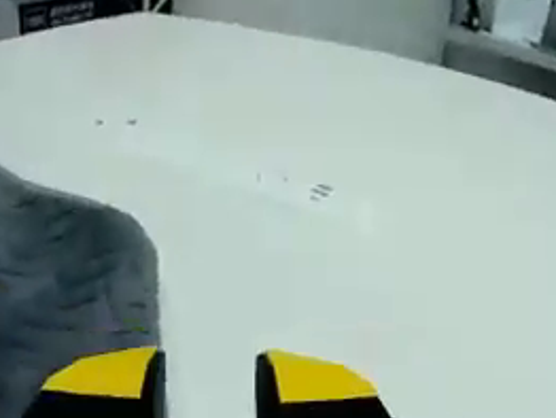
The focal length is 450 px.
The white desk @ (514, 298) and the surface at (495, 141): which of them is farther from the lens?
the surface at (495, 141)
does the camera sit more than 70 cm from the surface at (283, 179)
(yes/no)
no
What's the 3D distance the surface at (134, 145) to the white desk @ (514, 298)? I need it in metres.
0.332 m
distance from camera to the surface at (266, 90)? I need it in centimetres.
56.0 cm
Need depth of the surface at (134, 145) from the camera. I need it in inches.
15.2 in
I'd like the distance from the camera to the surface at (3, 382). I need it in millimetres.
157 mm
